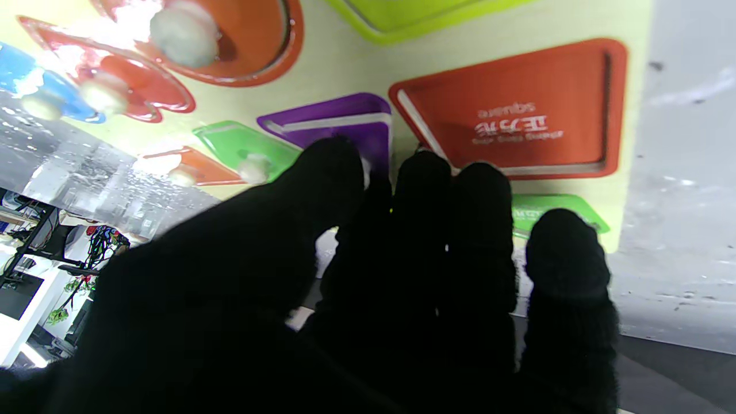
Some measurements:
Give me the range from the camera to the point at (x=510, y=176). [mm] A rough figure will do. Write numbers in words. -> One hundred seven millimetres.
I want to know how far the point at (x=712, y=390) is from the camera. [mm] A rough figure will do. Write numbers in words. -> Three hundred eight millimetres.
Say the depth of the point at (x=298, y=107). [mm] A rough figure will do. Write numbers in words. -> Ninety-nine millimetres.
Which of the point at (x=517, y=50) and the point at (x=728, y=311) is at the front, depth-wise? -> The point at (x=517, y=50).
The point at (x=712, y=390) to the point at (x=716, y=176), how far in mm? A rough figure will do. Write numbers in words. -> Three hundred eighty-seven millimetres.
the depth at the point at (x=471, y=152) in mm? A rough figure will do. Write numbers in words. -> One hundred millimetres.
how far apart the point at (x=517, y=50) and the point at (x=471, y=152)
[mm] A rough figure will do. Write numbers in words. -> Thirty-nine millimetres.
